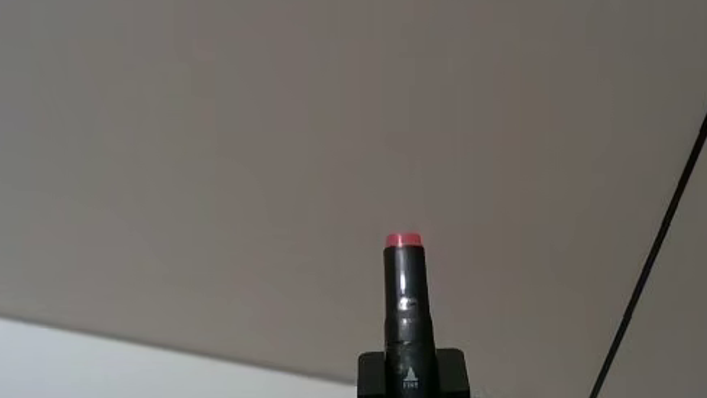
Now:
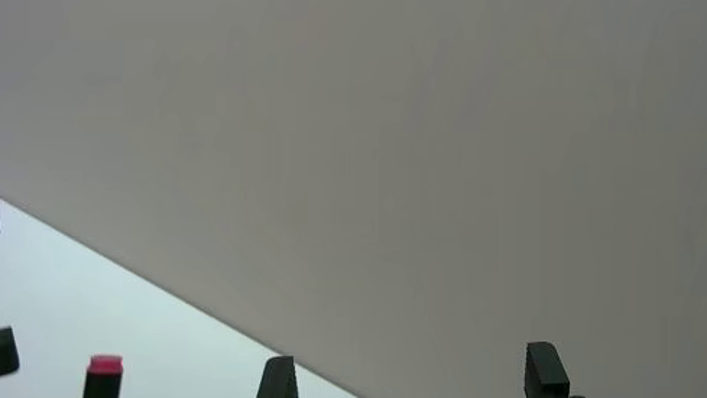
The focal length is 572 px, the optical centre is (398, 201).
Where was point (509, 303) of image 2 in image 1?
[339, 232]
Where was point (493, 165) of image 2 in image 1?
[267, 74]
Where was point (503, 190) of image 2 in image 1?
[289, 102]
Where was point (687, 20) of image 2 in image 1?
out of view
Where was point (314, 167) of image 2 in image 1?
[48, 127]
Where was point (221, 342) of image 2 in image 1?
[27, 361]
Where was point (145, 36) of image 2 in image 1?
out of view
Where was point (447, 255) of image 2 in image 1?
[251, 195]
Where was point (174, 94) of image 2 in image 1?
out of view
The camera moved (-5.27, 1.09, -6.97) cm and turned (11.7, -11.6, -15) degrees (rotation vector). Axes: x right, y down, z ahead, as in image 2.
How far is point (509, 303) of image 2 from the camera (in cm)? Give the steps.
Same point in image 1: (339, 232)
Lens distortion: small
Corrected for the turn = (339, 232) rotated by (-11.7, 11.6, 15) degrees = (432, 349)
Shift in x = 432 - 509 = -77 px
Pixels from centre = 432 - 398 = 34 px
Depth = (focal length * move right - pixels from centre * move ahead) / shift = (572 * (-5.27) - 34 * (-6.97)) / (-77) = (-3014.44 - (-236.98)) / (-77) = -2777.46 / (-77) = 36.1 cm
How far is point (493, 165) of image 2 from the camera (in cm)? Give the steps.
Same point in image 1: (267, 74)
Lens distortion: small
Corrected for the turn = (267, 74) rotated by (-11.7, 11.6, 15) degrees = (406, 180)
Shift in x = 406 - 493 = -87 px
Pixels from centre = 406 - 398 = 8 px
Depth = (focal length * move right - pixels from centre * move ahead) / shift = (572 * (-5.27) - 8 * (-6.97)) / (-87) = (-3014.44 - (-55.76)) / (-87) = -2958.68 / (-87) = 34.0 cm
